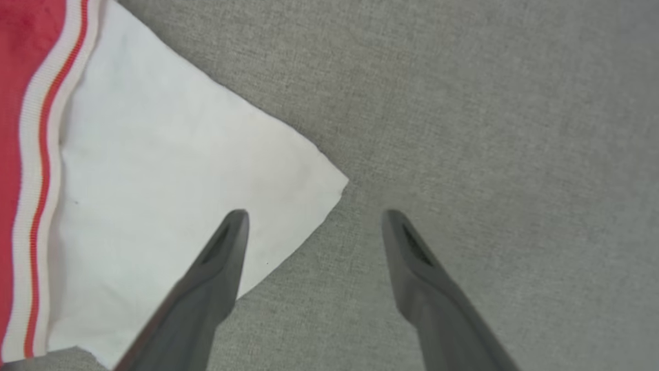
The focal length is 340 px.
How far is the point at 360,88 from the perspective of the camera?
0.16 meters

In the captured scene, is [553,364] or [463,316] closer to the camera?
[463,316]

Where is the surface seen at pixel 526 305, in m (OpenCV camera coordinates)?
(0.108, 0.066, 0.186)

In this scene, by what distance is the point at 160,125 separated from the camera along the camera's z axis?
0.468 feet

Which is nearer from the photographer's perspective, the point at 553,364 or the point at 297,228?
the point at 297,228

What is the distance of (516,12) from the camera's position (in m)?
0.17

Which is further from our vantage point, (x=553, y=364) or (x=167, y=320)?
(x=553, y=364)

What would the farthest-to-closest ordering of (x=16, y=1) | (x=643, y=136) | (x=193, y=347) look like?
(x=643, y=136), (x=16, y=1), (x=193, y=347)

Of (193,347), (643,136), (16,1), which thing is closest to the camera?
(193,347)

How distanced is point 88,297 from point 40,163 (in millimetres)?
64

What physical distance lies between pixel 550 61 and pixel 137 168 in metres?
0.20

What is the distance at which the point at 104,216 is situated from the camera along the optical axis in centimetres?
14.2

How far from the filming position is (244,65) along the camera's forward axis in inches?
5.76

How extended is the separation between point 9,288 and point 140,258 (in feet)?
0.18

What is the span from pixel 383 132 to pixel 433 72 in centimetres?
3.6

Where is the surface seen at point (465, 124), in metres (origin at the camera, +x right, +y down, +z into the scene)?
(0.066, -0.029, 0.167)

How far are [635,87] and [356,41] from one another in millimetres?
155

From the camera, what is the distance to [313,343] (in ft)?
0.55

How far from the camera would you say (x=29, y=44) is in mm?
125

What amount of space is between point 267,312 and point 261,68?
4.51 inches

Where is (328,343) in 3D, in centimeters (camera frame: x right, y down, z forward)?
(-0.1, 8.1, 16.9)

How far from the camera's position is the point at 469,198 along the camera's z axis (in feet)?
0.56

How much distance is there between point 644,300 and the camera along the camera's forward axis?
0.674 ft
